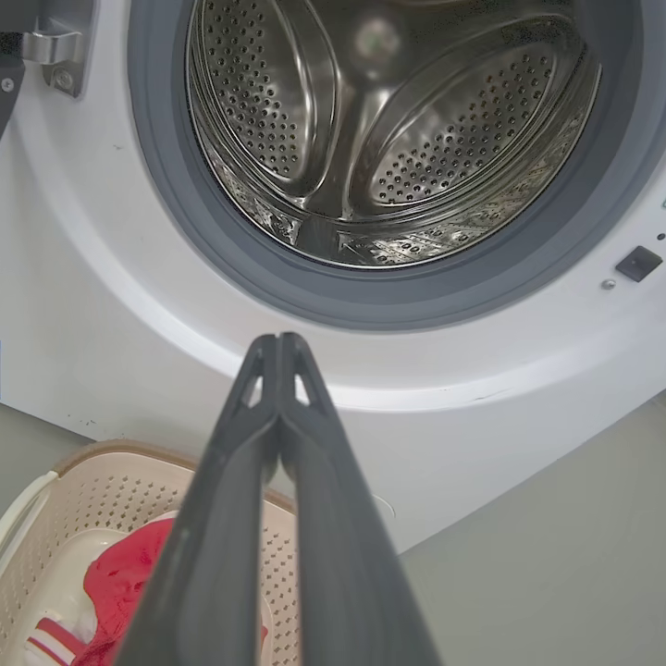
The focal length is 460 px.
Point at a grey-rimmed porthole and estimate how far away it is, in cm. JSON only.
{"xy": [276, 178], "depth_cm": 74.1}
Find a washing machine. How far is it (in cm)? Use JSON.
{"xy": [461, 186], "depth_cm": 70.6}
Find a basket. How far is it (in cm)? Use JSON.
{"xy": [116, 487], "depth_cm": 45.8}
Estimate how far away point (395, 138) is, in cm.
67.4
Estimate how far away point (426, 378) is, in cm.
42.2
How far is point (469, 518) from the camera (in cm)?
73.7
